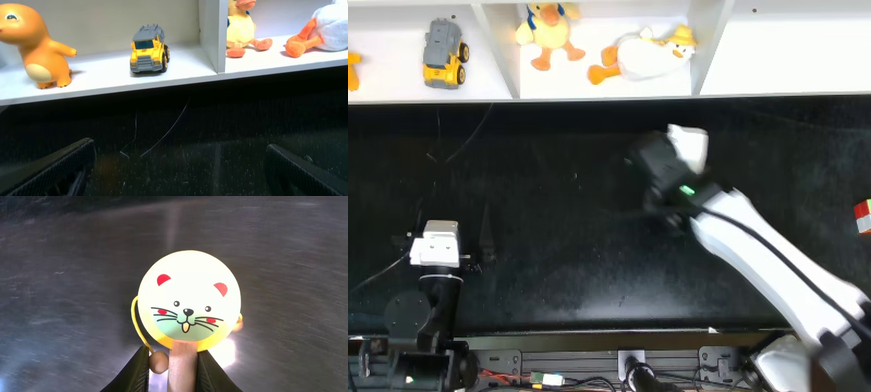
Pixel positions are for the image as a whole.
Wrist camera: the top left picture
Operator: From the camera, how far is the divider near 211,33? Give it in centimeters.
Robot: 30.3 cm.
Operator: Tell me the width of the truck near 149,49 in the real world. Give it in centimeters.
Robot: 7.3 cm.
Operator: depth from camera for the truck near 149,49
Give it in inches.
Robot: 12.3 in.
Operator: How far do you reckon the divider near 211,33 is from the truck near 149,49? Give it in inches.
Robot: 4.4 in.
